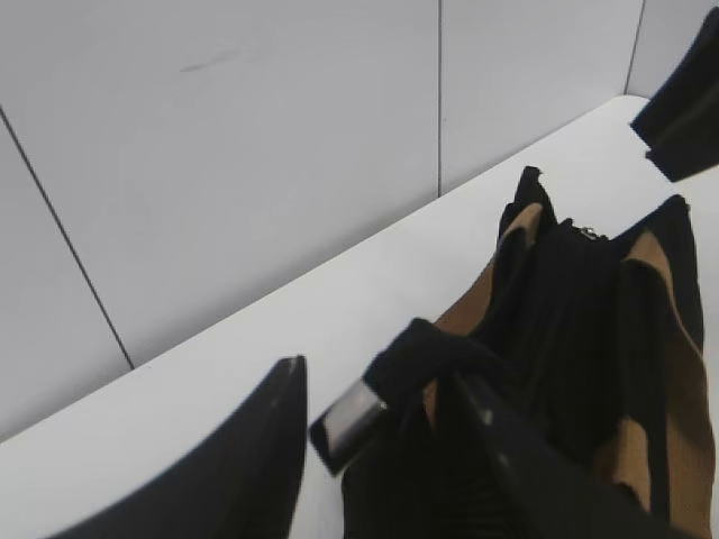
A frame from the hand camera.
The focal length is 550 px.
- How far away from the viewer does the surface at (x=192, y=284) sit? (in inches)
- Approx. 17.9 inches.
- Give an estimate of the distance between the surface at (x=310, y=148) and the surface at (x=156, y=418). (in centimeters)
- Approx. 24.5 centimeters.
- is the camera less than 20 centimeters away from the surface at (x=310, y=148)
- No.
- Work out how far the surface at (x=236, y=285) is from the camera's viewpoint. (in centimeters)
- Approx. 48.7 centimeters.
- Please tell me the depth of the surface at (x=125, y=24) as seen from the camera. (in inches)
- Approx. 13.4 inches.
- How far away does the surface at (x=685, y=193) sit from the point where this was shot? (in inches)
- Approx. 22.9 inches.
